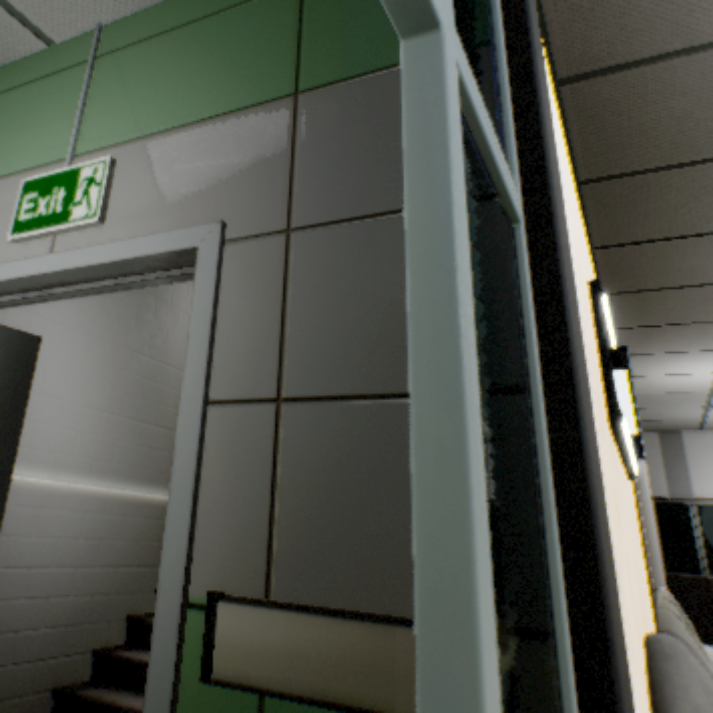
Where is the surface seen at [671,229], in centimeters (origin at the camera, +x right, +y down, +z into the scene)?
(204, -88, 450)

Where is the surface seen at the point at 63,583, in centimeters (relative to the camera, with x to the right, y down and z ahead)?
(-188, 141, 417)

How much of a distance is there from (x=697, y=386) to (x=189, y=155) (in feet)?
26.8

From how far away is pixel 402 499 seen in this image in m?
1.57

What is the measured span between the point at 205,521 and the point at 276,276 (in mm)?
684

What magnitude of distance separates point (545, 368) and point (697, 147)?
272cm

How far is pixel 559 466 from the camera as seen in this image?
1437mm

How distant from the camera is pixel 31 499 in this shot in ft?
12.9

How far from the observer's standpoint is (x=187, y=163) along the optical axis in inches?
82.3

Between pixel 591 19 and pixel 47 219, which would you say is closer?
pixel 47 219

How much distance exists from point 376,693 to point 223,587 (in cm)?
44

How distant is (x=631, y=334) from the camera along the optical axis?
6.74m

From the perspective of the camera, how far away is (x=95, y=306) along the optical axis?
4.47m

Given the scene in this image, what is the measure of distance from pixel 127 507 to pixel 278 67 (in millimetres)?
3683

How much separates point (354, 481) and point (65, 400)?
3.22 metres

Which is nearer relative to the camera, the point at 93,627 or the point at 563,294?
the point at 563,294

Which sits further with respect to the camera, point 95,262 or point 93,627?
point 93,627

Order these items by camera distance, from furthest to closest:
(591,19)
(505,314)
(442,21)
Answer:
1. (591,19)
2. (505,314)
3. (442,21)

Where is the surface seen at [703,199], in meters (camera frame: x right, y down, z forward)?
(2.05, -0.98, 4.10)

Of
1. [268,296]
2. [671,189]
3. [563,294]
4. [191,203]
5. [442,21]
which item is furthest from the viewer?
[671,189]

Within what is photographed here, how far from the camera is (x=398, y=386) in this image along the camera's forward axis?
1631 mm

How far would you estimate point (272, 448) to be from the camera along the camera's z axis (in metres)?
1.71

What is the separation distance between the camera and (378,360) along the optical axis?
1.67 m
